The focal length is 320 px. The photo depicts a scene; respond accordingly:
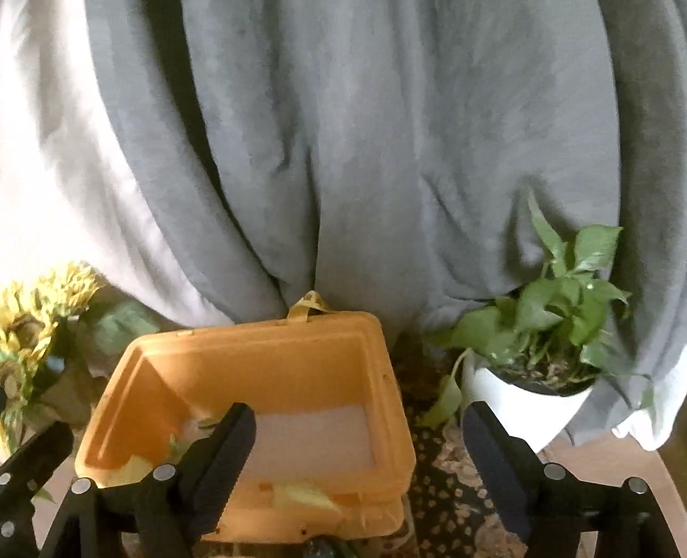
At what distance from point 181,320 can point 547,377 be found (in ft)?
1.45

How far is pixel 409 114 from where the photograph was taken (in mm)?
250

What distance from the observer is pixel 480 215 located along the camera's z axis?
31.9cm

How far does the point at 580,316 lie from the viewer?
178 millimetres

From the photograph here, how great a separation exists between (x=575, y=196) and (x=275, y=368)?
35.4 centimetres

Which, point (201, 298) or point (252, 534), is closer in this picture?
point (252, 534)

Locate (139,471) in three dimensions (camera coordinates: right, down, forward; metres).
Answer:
(-0.156, 0.136, 0.172)

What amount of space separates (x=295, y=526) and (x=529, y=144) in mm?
414

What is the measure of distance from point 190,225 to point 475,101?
0.993ft

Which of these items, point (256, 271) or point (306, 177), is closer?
point (306, 177)

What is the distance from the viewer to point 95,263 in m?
0.32

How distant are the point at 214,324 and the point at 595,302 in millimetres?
469

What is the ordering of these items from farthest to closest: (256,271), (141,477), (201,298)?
(201,298) > (256,271) > (141,477)

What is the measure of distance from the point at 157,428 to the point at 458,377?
341 millimetres

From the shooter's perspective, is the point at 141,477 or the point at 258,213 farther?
the point at 258,213

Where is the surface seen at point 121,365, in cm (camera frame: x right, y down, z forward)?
(-25.0, 8.7, 29.0)

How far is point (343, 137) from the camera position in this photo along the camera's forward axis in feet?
0.78

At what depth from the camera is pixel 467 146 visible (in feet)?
0.94

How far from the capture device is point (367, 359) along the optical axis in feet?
0.97

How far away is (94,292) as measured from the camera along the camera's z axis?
11.73 inches

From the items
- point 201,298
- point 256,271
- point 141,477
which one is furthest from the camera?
point 201,298

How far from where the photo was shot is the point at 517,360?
0.754 feet

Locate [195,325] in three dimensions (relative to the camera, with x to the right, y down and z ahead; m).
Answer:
(-0.215, 0.063, 0.430)
